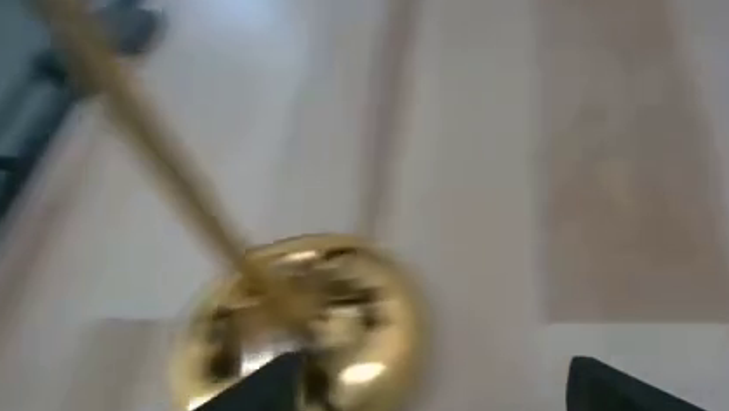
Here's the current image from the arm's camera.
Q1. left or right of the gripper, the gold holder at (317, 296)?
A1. left

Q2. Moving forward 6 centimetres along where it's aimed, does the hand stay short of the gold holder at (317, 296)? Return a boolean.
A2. false

